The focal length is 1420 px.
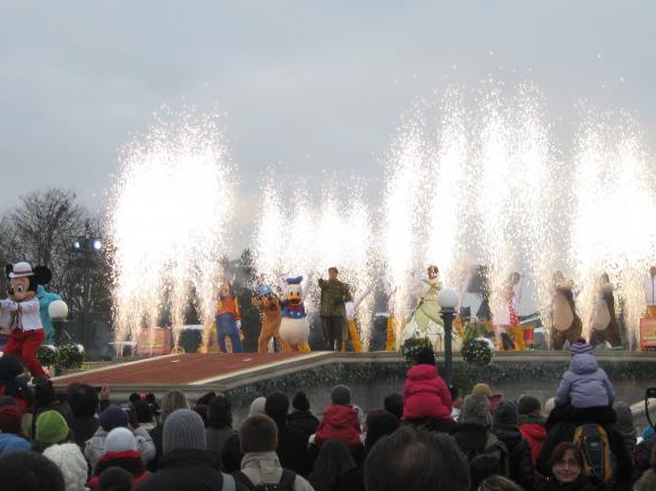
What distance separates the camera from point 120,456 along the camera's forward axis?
8.61 metres

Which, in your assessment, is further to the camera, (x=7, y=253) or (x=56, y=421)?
(x=7, y=253)

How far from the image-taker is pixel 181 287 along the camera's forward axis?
59891 mm

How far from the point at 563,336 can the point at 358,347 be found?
5.07 metres

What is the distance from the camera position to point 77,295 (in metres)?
69.0

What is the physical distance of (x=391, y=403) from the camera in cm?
1256

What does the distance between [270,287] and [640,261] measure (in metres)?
22.4

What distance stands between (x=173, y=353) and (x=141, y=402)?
2201 centimetres

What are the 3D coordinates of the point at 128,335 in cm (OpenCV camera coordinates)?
(-871, 394, 6203)

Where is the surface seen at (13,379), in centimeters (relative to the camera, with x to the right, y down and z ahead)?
(-356, 152, 1606)

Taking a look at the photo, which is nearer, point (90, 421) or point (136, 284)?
point (90, 421)

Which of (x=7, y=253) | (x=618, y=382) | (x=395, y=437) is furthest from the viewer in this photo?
(x=7, y=253)

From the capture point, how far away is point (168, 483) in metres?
6.40

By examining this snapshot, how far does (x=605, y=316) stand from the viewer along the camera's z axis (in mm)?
32953

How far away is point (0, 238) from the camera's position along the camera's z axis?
72.2 metres

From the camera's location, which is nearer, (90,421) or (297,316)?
(90,421)

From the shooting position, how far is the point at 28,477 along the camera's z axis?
172 inches

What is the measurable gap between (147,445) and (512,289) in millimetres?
24682

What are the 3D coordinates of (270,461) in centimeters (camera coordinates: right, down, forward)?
(-32, 121, 794)

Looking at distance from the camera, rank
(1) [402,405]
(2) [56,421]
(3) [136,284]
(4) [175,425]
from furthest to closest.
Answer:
(3) [136,284]
(1) [402,405]
(2) [56,421]
(4) [175,425]

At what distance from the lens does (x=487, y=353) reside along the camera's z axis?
1135 inches

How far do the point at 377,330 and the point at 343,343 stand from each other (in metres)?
32.3

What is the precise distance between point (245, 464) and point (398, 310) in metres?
38.7
